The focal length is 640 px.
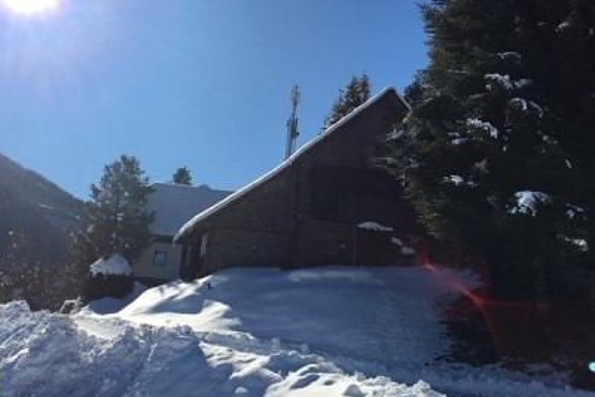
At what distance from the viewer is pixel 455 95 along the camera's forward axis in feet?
50.9

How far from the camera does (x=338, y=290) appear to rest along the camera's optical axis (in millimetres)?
19963

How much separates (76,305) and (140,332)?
22471 mm

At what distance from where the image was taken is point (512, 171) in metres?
13.9

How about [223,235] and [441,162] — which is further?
[223,235]

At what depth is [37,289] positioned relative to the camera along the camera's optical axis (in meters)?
51.1

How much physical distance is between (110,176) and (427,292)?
20.5 metres

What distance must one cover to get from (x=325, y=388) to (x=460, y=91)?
9.84 m

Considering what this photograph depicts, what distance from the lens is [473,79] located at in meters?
14.9

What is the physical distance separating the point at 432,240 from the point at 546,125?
10.3 m

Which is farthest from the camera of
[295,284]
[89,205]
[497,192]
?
[89,205]

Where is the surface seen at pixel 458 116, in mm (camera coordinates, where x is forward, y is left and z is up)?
(16307, -4162, 2111)

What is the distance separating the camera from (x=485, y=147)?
48.8ft

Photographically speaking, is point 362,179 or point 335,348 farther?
point 362,179

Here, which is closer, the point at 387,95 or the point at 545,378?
the point at 545,378

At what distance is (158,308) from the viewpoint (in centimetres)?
2174

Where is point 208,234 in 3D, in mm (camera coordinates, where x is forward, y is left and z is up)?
(25608, 3532, -1420)

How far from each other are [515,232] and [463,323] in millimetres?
4166

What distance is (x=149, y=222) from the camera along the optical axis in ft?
113

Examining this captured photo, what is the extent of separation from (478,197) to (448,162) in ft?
5.14

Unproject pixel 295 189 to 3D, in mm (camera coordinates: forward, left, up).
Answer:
(25913, 86, 368)

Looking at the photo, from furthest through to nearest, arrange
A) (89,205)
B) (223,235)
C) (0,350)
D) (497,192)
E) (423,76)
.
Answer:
(89,205), (223,235), (423,76), (497,192), (0,350)

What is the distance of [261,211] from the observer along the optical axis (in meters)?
25.7
